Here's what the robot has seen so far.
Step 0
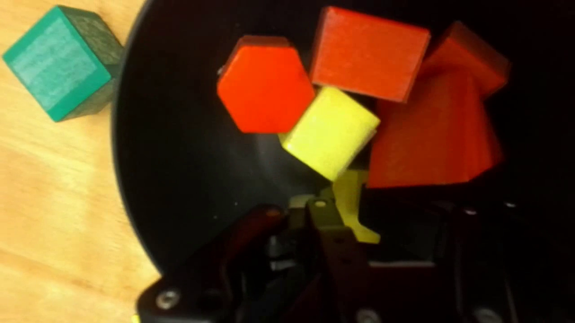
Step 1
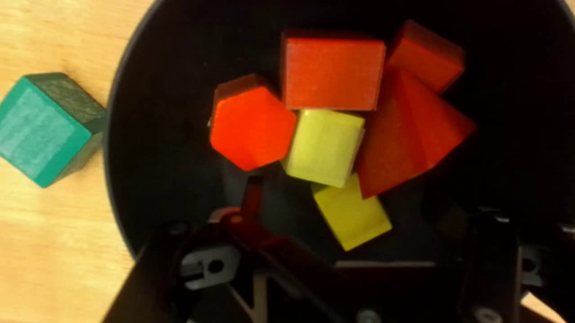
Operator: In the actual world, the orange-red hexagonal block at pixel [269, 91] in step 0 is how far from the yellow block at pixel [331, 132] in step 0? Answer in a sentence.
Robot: It comes to 1.2 inches.
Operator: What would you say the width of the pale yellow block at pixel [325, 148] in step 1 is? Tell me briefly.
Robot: Just about 1.2 inches.
